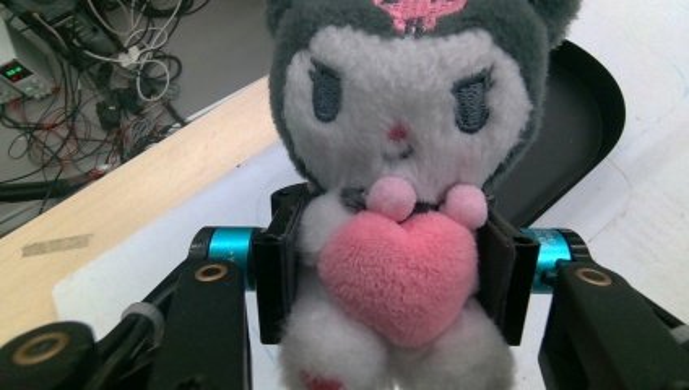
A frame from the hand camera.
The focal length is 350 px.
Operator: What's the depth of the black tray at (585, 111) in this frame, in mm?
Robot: 331 mm
